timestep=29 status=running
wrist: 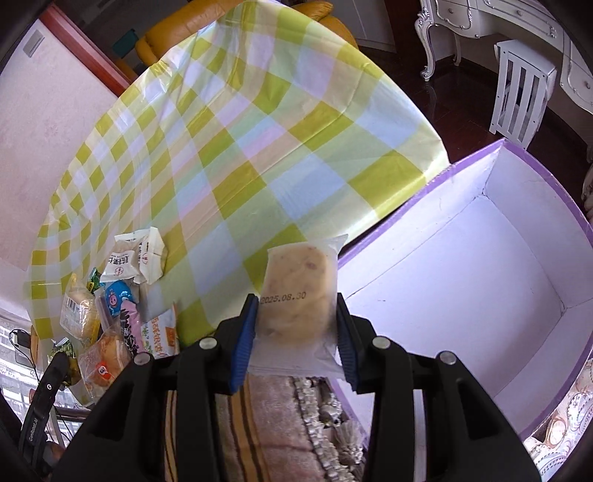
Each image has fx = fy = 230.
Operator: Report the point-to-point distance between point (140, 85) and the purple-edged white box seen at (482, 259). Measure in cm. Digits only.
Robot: 80.4
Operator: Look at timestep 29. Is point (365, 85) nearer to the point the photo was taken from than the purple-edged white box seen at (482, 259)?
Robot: yes
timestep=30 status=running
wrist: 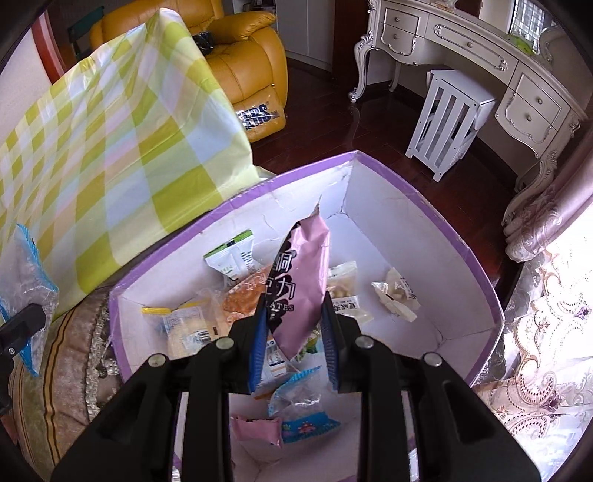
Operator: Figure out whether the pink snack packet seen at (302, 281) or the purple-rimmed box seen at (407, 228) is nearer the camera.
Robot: pink snack packet
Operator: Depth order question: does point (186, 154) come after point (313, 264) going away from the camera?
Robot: yes
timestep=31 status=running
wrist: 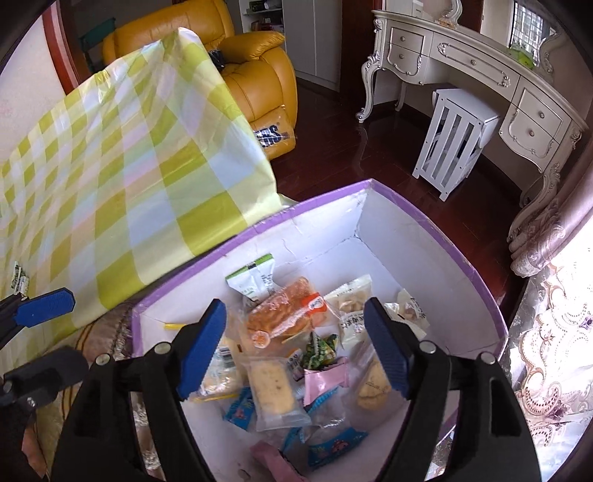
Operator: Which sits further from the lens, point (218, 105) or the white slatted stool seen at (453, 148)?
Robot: white slatted stool seen at (453, 148)
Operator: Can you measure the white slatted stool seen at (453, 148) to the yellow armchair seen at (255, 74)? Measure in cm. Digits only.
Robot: 90.3
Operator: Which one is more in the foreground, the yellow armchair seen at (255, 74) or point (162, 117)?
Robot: point (162, 117)
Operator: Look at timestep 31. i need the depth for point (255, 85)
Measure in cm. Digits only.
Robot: 78.3
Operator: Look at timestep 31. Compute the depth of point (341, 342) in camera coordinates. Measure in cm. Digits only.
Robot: 25.2
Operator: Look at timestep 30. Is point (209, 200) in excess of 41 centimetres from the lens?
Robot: no
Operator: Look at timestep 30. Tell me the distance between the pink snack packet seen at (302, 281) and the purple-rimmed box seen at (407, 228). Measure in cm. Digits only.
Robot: 17.4
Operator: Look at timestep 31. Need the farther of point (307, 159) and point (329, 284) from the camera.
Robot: point (307, 159)
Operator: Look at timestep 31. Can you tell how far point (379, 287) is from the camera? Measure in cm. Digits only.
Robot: 29.4
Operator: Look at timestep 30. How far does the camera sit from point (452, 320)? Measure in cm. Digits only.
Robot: 20.9
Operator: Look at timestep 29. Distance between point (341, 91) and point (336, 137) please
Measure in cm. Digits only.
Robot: 5.9
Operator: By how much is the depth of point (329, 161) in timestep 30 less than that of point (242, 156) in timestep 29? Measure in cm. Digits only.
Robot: 3.9
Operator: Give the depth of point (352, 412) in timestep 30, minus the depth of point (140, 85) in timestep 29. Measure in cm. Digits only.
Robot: -18.0
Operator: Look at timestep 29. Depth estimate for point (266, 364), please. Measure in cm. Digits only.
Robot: 9.3
